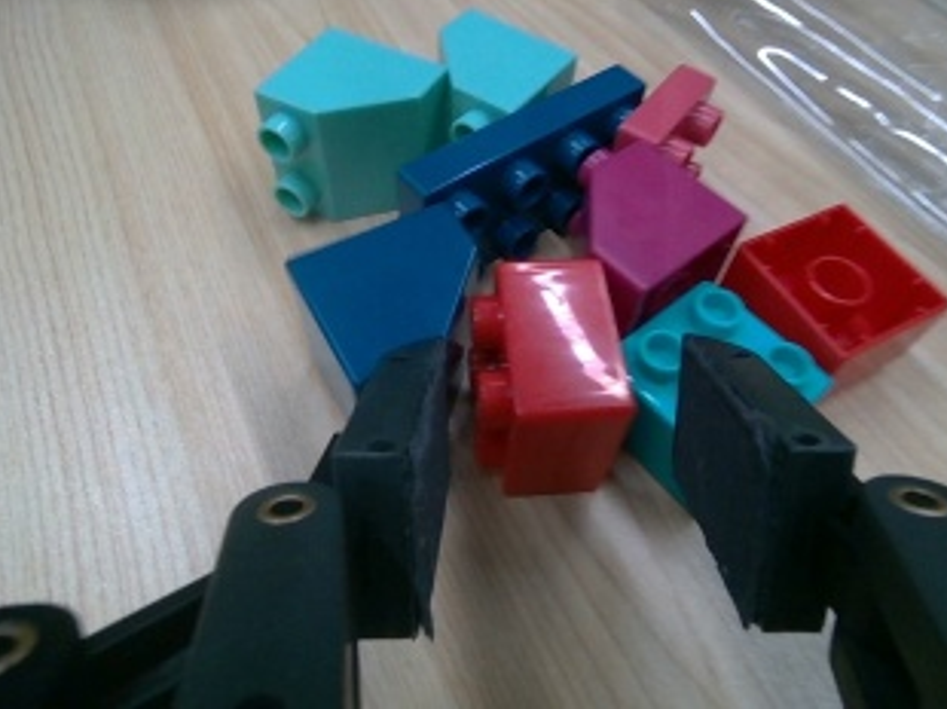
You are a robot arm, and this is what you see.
Query: How much distance separates the camera from the glossy four-studded turquoise brick seen at [349, 99]?
Result: approx. 13.9 cm
Query: Any idea how wide the glossy four-studded turquoise brick seen at [349, 99] is?
Result: approx. 3.9 cm
Query: Tell me how far into the scene the teal brick seen at [508, 65] sits, measured from the camera.
Result: approx. 15.1 cm
